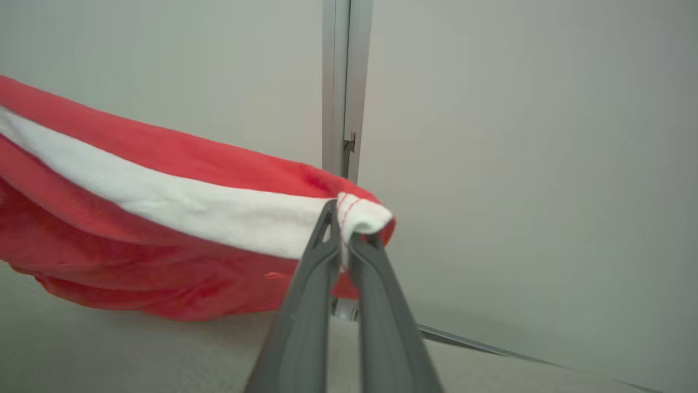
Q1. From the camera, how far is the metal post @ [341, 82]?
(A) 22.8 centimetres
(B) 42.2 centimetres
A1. (B) 42.2 centimetres

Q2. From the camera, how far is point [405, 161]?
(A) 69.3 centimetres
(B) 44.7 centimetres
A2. (B) 44.7 centimetres

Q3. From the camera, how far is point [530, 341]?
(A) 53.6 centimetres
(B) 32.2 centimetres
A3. (A) 53.6 centimetres

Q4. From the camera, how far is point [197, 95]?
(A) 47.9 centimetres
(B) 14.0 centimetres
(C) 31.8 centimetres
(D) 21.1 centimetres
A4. (A) 47.9 centimetres

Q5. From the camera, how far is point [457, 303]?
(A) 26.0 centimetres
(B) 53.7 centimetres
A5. (B) 53.7 centimetres

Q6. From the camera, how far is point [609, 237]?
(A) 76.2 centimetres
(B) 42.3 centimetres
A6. (B) 42.3 centimetres

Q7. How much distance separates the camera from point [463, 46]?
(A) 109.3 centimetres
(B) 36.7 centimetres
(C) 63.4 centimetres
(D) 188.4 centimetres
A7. (B) 36.7 centimetres

